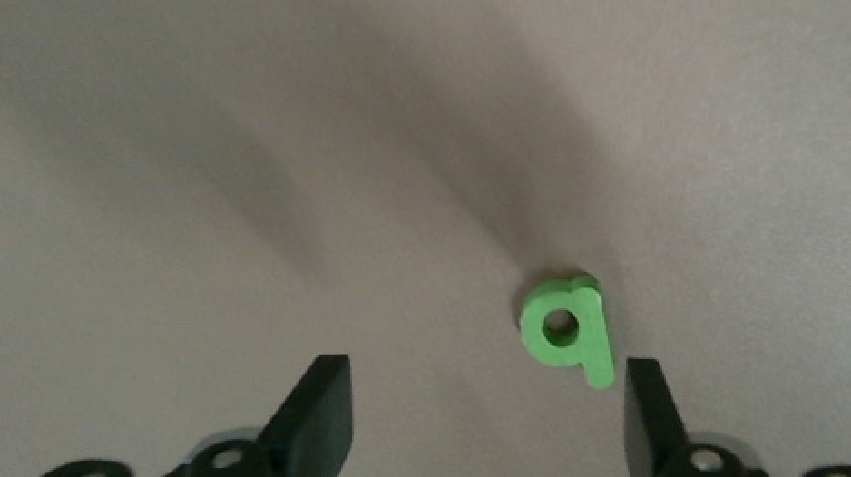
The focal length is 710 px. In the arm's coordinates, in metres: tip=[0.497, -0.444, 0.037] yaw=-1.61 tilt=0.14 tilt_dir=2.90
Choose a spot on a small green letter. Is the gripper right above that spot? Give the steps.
Small green letter: pixel (579, 341)
Spot straight below the gripper: (498, 328)
Offset right in the picture ≈ 0.024 m
Offset up in the picture ≈ -0.001 m
Picture right, in the arm's axes = (cos(yaw), sin(yaw)) = (cos(-1.61), sin(-1.61)) = (-0.039, -0.999)
Picture up, in the arm's axes = (-sin(yaw), cos(yaw)) = (0.999, -0.039)
Move = offset right * picture right + offset up * picture up = 0.024 * (-0.039, -0.999) + (-0.001) * (0.999, -0.039) = (-0.002, -0.024) m
Goal = tip + move = (0.497, -0.444) + (-0.002, -0.024) = (0.495, -0.468) m
Distance to move = sqrt((-0.002)^2 + (-0.024)^2) = 0.024 m
Lined up (within 0.02 m)? 0.024 >= 0.02, so no
